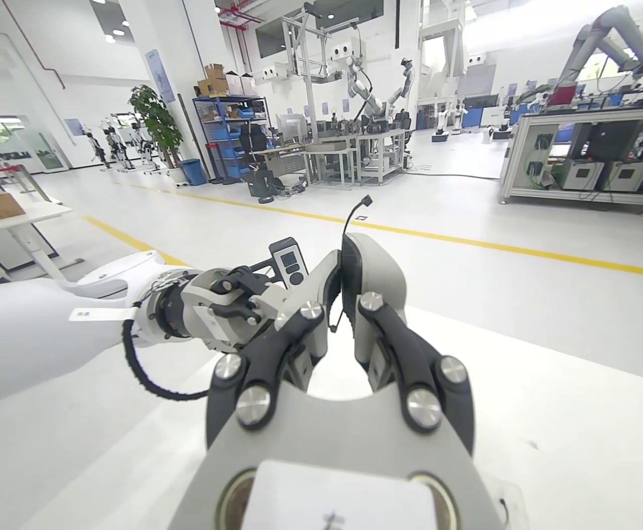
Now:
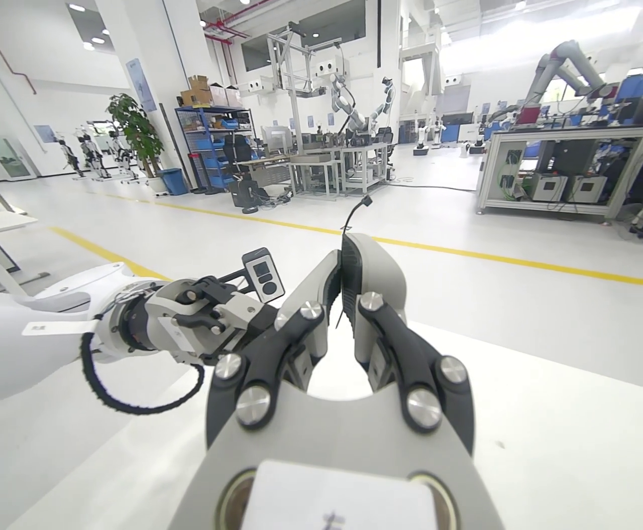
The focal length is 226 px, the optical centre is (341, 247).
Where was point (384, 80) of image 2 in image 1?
[403, 62]
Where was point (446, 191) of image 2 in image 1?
[467, 179]
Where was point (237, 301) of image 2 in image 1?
[272, 292]
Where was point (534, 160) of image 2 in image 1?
[566, 145]
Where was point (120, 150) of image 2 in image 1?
[142, 142]
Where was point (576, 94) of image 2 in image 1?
[620, 70]
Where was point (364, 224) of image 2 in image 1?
[380, 214]
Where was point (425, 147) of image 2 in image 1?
[444, 133]
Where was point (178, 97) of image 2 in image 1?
[195, 87]
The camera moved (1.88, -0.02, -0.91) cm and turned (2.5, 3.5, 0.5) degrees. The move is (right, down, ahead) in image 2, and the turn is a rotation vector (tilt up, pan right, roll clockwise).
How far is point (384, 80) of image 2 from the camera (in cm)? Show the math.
Match in image 1: (403, 62)
Lens distortion: small
With the camera's turn undone = (403, 62) rotated by (-2.5, -3.5, -0.5) degrees = (385, 80)
Parallax in x = 385 - 384 = 1 px, too small to triangulate
Depth: about 388.7 cm
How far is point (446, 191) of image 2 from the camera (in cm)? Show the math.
Match in image 1: (467, 179)
Lens distortion: small
With the camera's turn undone = (467, 179) rotated by (-2.5, -3.5, -0.5) degrees = (448, 191)
Parallax in x = 448 - 446 = 2 px, too small to triangulate
Depth: about 379.7 cm
